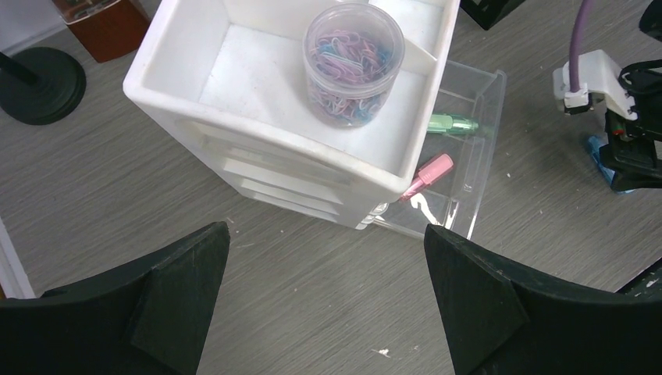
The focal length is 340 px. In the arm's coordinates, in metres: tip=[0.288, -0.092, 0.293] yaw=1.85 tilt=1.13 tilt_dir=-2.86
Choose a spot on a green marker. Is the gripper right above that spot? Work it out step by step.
Green marker: pixel (446, 124)
Going straight down, the gripper lands at: (327, 261)
Offset right in the image ≈ 0.155 m
Offset up in the image ≈ 0.172 m
Image right, in the arm's axes = (cos(yaw), sin(yaw)) = (cos(1.85), sin(1.85)) = (-0.276, 0.961)
Image up, in the arm's axes = (-sin(yaw), cos(yaw)) = (-0.961, -0.276)
Move = offset right × image right + offset up × image up = 0.155 × (-0.276, 0.961) + 0.172 × (-0.961, -0.276) = (-0.208, 0.101) m
New position = tip + move = (0.288, -0.092) + (-0.208, 0.101) = (0.080, 0.009) m
Length of the move = √((-0.208)² + 0.101²) = 0.231 m
Lined up (within 0.02 m)? 0.231 ≥ 0.02, so no
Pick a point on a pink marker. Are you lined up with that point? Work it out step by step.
Pink marker: pixel (437, 167)
Going straight down, the gripper lands at: (327, 261)
Offset right in the image ≈ 0.138 m
Offset up in the image ≈ 0.113 m
Image right, in the arm's axes = (cos(yaw), sin(yaw)) = (cos(1.85), sin(1.85)) = (-0.276, 0.961)
Image up, in the arm's axes = (-sin(yaw), cos(yaw)) = (-0.961, -0.276)
Move = offset right × image right + offset up × image up = 0.138 × (-0.276, 0.961) + 0.113 × (-0.961, -0.276) = (-0.147, 0.101) m
New position = tip + move = (0.288, -0.092) + (-0.147, 0.101) = (0.141, 0.009) m
Length of the move = √((-0.147)² + 0.101²) = 0.178 m
Lined up (within 0.02 m)? 0.178 ≥ 0.02, so no
